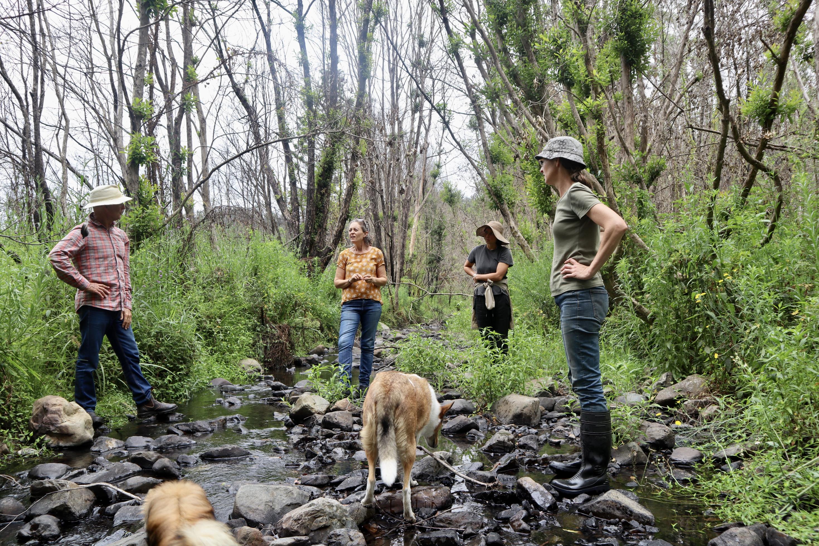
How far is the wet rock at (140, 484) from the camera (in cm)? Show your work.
Opposite edges: (118, 484), (161, 483)
Real span: about 36.6 cm
Span in pixels = sqrt((161 - 118)^2 + (484 - 483)^2) = 43 px
Focal length: about 500 px
Distance from the camera = focal length * real span / span in pixels = 500 * 36.6 / 43 = 425.6 cm
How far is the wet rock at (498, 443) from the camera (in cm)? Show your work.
Opposite edges: (480, 448), (514, 448)
Real span: about 36.6 cm
Span in pixels = 514 - 480 = 34 px
Distance from the camera = focal length * real span / span in pixels = 500 * 36.6 / 34 = 538.2 cm
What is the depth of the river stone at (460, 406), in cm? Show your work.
Opposite edges: (449, 409), (476, 408)
Real span: about 35.8 cm
Span in pixels = sqrt((476 - 449)^2 + (409 - 408)^2) = 27 px
Distance from the camera = focal length * real span / span in pixels = 500 * 35.8 / 27 = 663.0 cm
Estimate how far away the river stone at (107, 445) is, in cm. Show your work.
Opposite edges: (90, 450), (124, 441)
Real span: about 37.4 cm
Span in pixels = sqrt((124 - 90)^2 + (450 - 441)^2) = 35 px
Distance from the camera = focal length * real span / span in pixels = 500 * 37.4 / 35 = 534.3 cm
